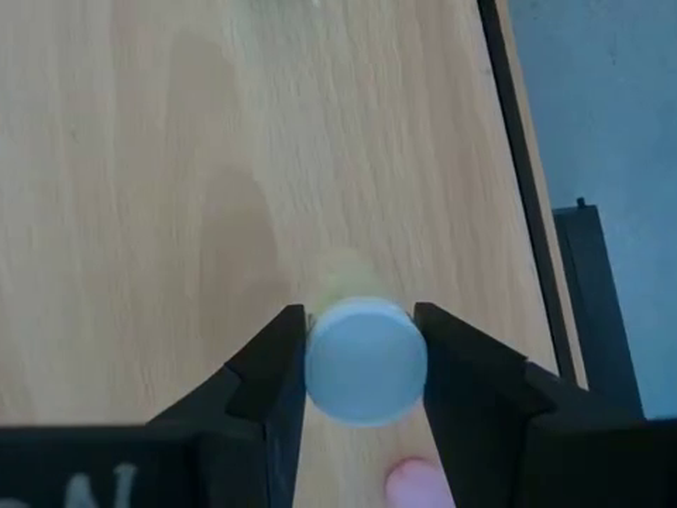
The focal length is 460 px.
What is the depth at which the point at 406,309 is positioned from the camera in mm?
170

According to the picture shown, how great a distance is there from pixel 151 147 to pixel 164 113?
0.042 feet

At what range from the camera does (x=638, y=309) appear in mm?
1190

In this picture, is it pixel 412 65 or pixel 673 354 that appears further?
pixel 673 354

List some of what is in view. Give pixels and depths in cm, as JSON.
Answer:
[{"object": "small bottle", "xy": [358, 359], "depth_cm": 8.8}]

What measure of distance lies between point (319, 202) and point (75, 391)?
10.8cm

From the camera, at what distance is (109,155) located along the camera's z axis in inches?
5.97

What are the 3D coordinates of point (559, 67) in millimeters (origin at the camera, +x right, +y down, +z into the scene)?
(539, -458, 1128)

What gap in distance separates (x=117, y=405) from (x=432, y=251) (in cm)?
12.5

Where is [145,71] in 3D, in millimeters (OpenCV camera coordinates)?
(-67, -64, 153)

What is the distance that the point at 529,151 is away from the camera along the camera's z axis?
187 millimetres

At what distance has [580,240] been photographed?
598mm

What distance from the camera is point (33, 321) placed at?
14.9 cm

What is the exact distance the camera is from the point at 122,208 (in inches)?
6.02

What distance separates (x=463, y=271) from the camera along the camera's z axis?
0.172 m

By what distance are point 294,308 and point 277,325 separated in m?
0.013

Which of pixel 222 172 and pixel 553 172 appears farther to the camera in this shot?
pixel 553 172

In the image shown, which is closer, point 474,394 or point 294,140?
point 474,394
